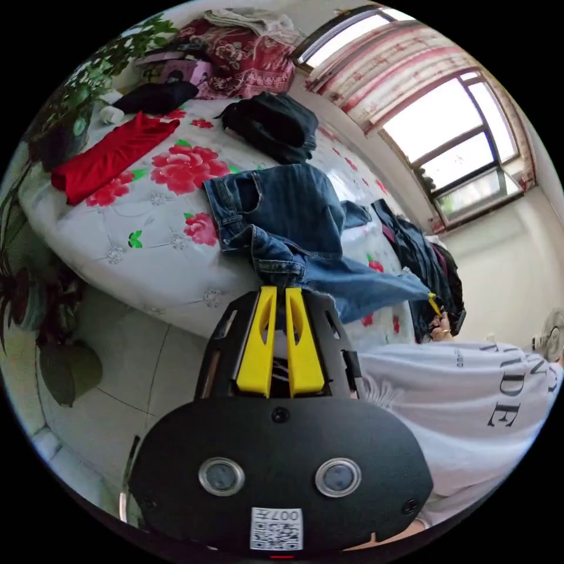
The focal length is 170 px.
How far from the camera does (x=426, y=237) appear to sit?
818 millimetres

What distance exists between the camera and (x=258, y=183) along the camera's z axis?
28.6cm

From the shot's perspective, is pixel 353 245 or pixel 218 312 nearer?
pixel 218 312

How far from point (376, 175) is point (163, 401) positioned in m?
2.595

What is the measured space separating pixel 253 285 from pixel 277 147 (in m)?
0.468

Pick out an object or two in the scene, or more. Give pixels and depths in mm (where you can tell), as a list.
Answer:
- red garment (106, 156)
- potted plant (64, 118)
- black garment (271, 120)
- blue jeans (282, 205)
- flowered bed (158, 258): 213 mm

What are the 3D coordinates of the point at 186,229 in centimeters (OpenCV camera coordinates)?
(-16.9, -10.1, 24.9)

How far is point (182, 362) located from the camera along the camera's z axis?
755 mm

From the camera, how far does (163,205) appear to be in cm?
23.4

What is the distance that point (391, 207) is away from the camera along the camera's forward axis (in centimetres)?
114.9

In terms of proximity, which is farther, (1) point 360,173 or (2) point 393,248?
(1) point 360,173

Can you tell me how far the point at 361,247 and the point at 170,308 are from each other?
0.594m

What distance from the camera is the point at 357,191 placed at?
0.771 m

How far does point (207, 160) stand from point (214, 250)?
0.256m

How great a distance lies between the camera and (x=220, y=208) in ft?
0.926

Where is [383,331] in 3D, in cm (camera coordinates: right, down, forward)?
(33.8, 14.7, 48.6)

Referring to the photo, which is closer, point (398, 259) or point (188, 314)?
point (188, 314)

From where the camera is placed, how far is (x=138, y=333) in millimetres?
675
